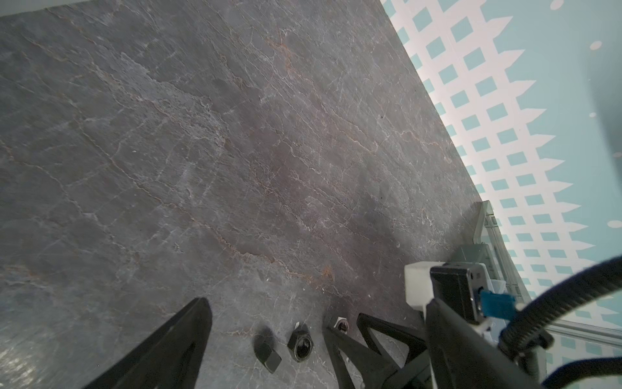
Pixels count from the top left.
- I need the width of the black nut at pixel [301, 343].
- 0.022 metres
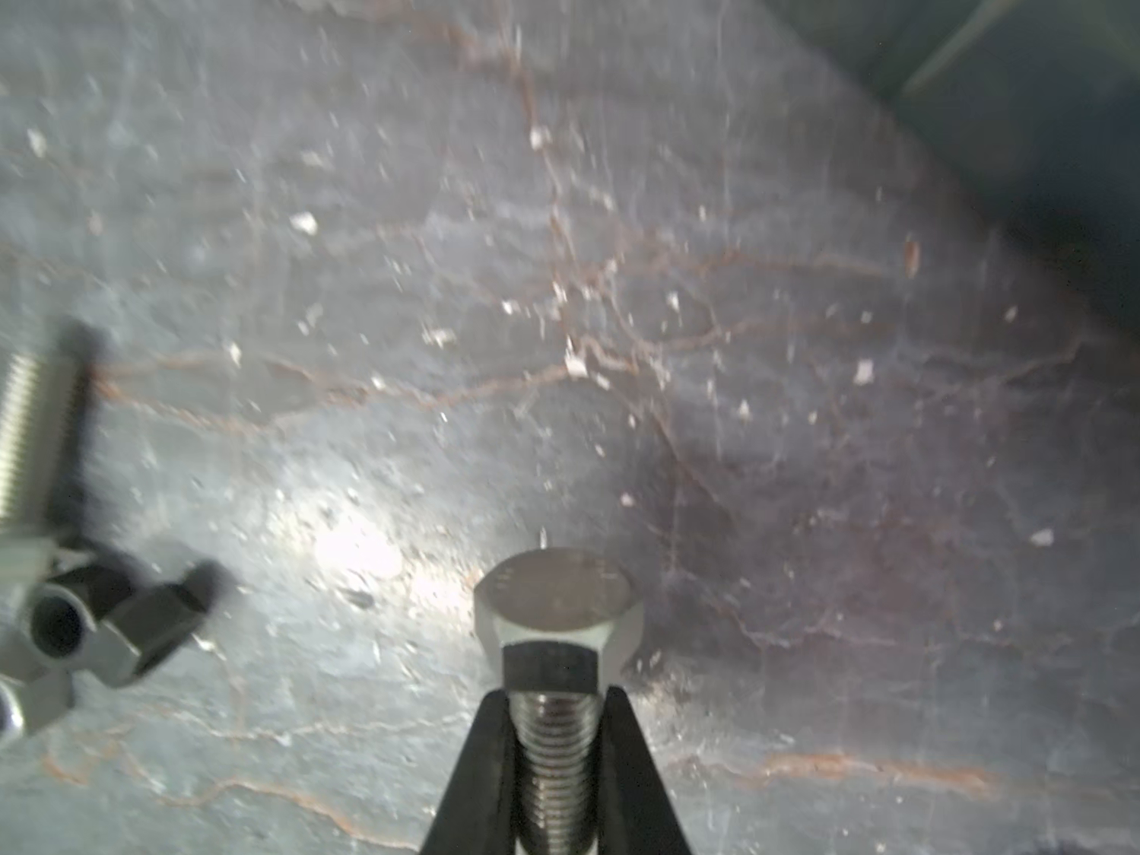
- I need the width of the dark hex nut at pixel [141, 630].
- 0.015 metres
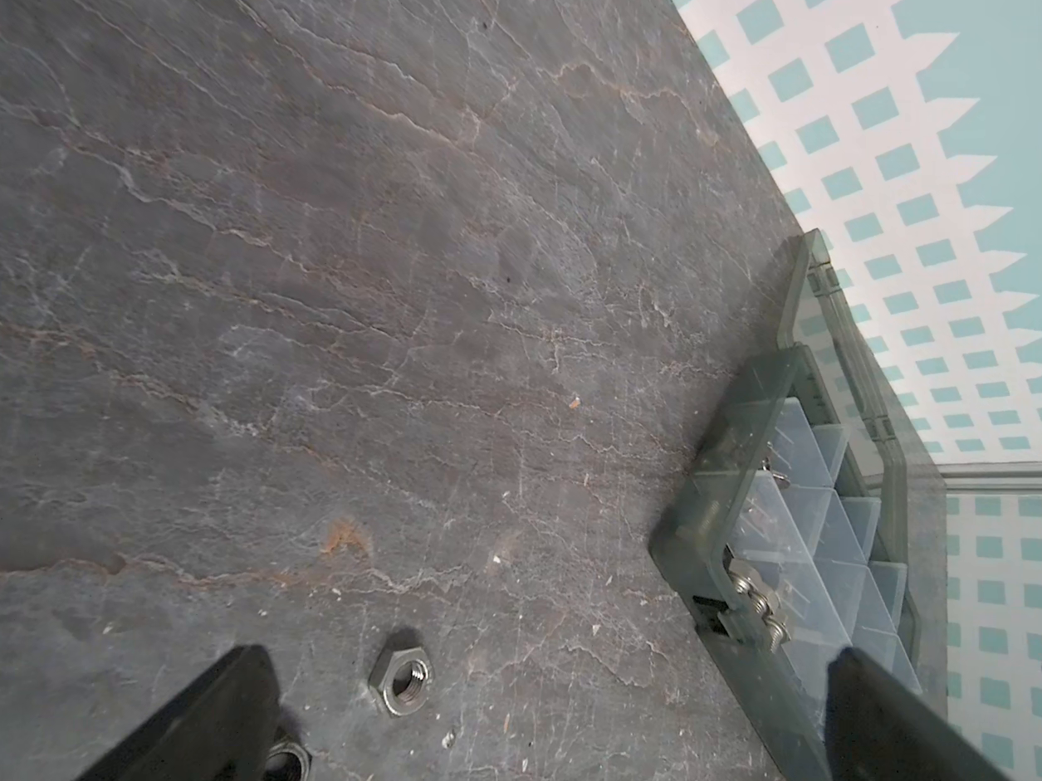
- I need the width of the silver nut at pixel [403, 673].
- 0.024 metres
